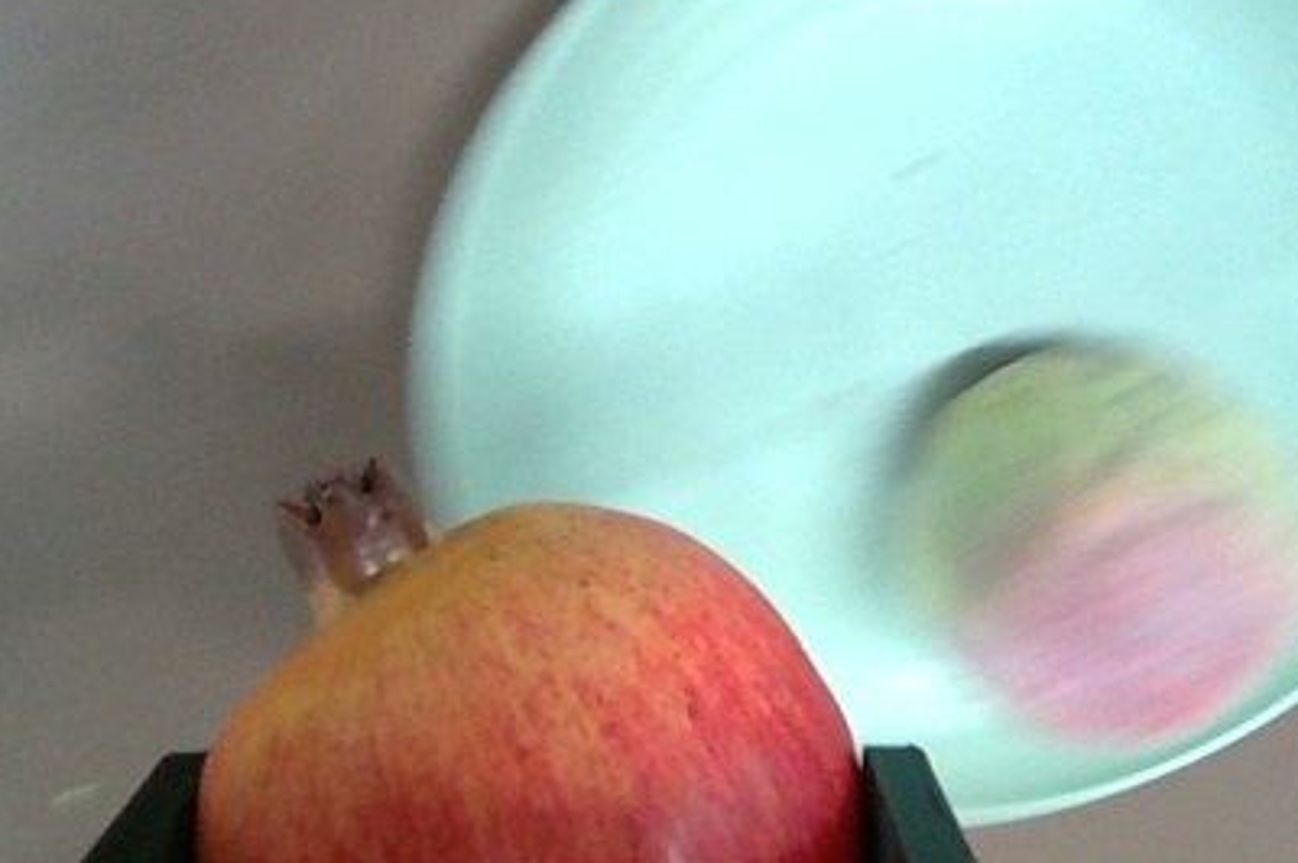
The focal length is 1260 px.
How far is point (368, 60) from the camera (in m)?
0.241
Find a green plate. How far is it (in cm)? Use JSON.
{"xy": [1127, 50], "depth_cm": 24.4}
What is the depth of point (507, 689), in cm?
13.1
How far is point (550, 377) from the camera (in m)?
0.258
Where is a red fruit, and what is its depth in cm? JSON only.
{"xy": [530, 825], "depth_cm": 12.3}
